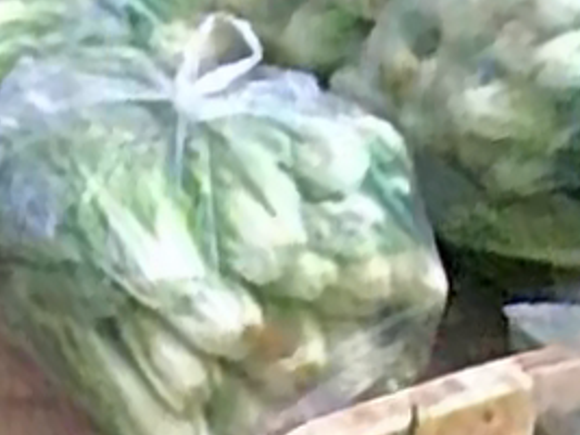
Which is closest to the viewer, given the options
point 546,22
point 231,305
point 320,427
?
point 320,427

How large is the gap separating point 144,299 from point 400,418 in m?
0.444

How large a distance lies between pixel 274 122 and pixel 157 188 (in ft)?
0.361

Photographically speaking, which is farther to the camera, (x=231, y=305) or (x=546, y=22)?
(x=546, y=22)

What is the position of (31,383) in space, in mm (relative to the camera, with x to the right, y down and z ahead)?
(-212, 137, 1222)

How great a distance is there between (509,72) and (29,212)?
473mm

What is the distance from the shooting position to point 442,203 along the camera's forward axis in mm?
1417

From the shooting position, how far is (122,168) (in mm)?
1186

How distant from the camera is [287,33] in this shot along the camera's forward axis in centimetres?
165.8

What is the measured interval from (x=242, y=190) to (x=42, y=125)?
0.175 meters

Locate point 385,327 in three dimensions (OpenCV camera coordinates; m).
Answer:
(0.076, 0.088, 1.222)

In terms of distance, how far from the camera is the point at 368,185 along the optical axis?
1.230 m

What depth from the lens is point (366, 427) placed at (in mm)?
701

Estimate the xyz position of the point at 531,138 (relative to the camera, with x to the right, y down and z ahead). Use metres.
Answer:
(0.219, -0.073, 1.405)

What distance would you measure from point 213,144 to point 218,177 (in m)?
0.032

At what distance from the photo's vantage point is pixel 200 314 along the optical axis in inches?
45.07

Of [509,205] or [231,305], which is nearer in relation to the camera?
[231,305]

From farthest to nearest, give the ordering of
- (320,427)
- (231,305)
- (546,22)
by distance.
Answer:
1. (546,22)
2. (231,305)
3. (320,427)

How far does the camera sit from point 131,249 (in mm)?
1145

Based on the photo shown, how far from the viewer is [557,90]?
4.535 ft

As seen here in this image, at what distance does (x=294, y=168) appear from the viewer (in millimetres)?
1216

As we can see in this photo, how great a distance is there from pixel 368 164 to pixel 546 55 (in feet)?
0.772
